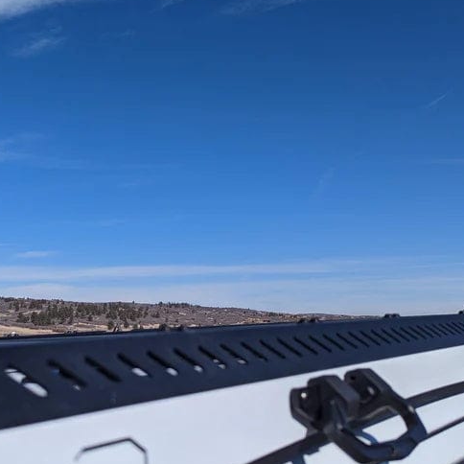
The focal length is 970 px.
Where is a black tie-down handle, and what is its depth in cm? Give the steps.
Pixel: (356, 414)
Opposite edges: (292, 389), (422, 439)
Size in pixels = √((422 - 292)² + (439 - 389)²) = 139 px
Real size ≈ 15.0 cm
Distance = focal length × real size / size in pixels = 970 × 15.0 / 139 = 104.7 cm
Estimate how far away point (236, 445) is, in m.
0.955
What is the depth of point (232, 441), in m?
0.951
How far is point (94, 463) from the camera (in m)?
0.802
